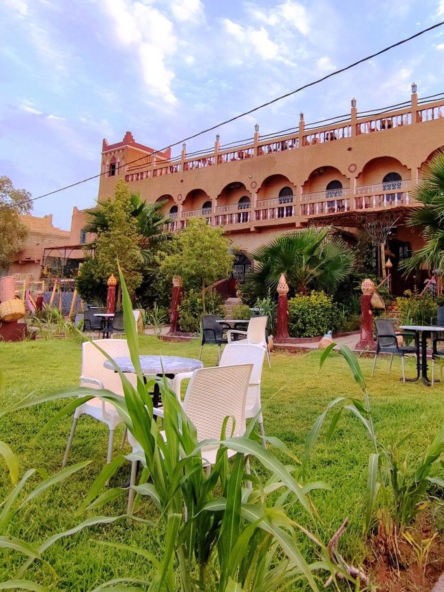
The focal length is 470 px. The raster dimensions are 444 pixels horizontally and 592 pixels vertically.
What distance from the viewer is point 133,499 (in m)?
2.59

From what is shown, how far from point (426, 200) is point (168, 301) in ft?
33.2

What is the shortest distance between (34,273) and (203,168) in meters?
14.3

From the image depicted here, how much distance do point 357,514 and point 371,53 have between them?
709 cm

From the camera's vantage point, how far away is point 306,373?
6.83 meters

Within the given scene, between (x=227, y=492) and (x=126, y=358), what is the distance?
2.65 metres

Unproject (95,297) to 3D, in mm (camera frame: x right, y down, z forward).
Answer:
(-4698, -31, 18635)

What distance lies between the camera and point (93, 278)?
58.6 ft

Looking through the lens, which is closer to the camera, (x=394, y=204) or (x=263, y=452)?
(x=263, y=452)

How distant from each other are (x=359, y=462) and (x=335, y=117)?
17.8 metres

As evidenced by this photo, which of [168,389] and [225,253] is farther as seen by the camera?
[225,253]

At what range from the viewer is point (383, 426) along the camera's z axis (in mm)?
3851

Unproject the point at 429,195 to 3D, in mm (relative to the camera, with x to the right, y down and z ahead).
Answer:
(4171, -2012, 8981)

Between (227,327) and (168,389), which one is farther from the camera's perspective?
(227,327)

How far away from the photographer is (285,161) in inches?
776

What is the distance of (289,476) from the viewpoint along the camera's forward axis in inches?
45.8

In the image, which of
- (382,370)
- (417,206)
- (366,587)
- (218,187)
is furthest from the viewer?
(218,187)

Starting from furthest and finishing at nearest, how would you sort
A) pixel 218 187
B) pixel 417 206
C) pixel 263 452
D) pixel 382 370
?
pixel 218 187, pixel 417 206, pixel 382 370, pixel 263 452

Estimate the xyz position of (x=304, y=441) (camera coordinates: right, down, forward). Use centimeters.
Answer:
(63, 108, 367)

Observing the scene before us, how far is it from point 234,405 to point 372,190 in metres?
15.8

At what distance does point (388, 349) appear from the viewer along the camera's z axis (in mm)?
6305

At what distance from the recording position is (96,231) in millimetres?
18009

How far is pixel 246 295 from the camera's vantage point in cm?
1569
